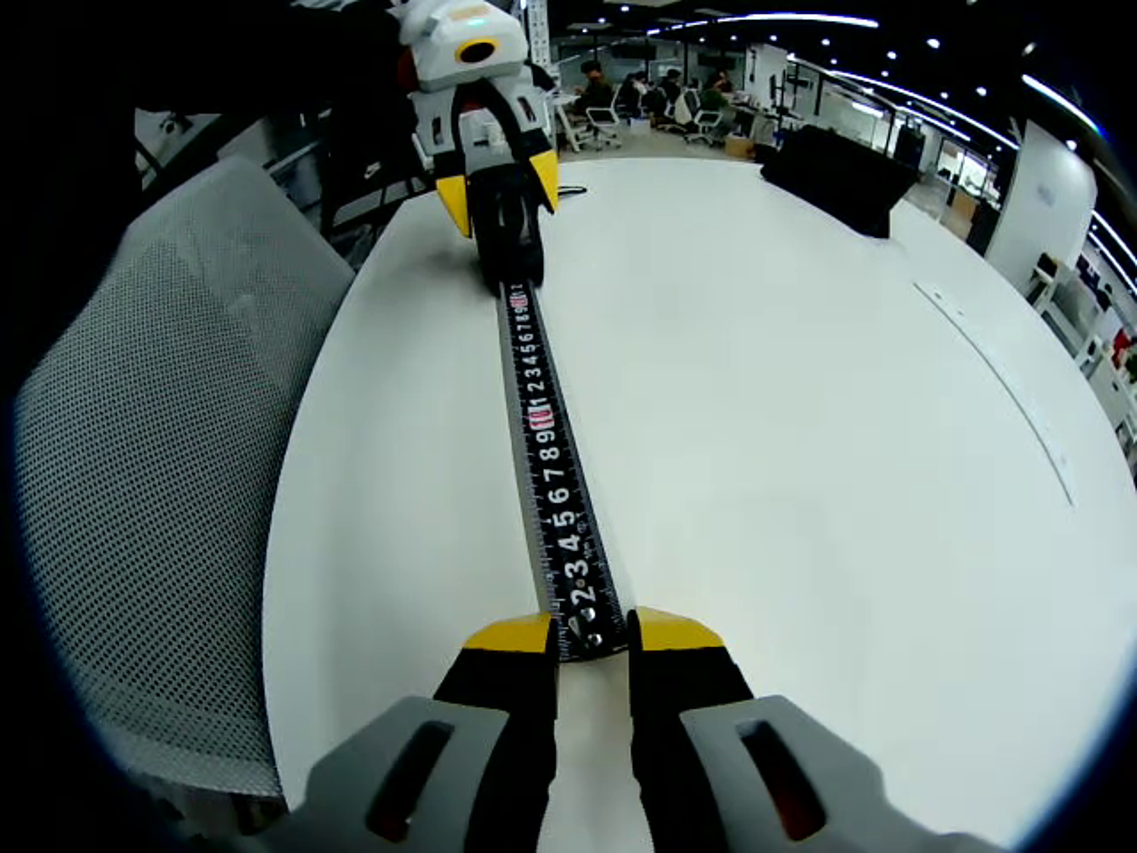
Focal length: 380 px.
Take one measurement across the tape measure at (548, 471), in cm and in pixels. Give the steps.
Actual size: about 2.5 cm
Edge pixels: (519, 479), (579, 463)
Size in the image = sqrt((579 - 519)^2 + (479 - 463)^2) = 62 px
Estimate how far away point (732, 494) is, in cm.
15.3
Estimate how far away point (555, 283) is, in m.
0.257
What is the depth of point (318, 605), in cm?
12.7
